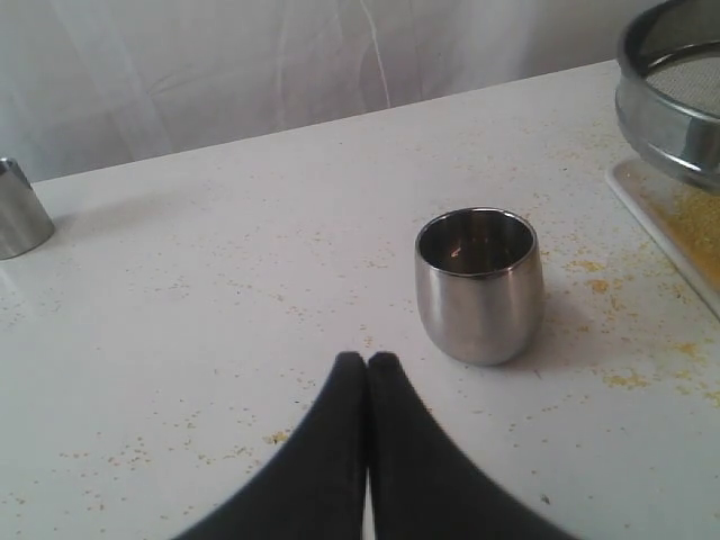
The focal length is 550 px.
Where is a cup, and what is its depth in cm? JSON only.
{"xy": [479, 281], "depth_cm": 28.1}
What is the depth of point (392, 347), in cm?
34.8
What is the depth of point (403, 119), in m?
0.67
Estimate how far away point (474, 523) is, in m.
0.06
